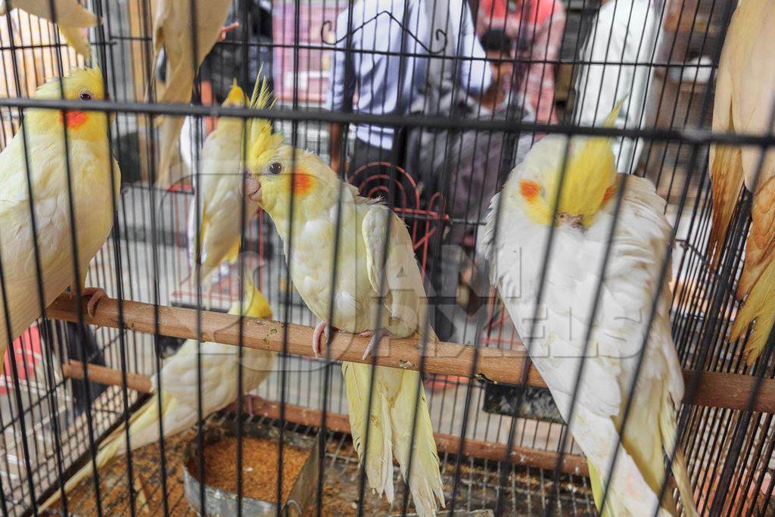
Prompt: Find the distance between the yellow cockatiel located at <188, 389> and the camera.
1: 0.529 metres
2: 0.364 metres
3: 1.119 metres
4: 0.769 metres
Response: 1

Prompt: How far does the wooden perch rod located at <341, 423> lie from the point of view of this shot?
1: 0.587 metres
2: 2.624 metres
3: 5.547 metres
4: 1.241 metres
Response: 1

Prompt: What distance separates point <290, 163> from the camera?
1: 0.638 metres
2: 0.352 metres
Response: 2

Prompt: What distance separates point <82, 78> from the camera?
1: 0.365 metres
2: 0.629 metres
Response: 1

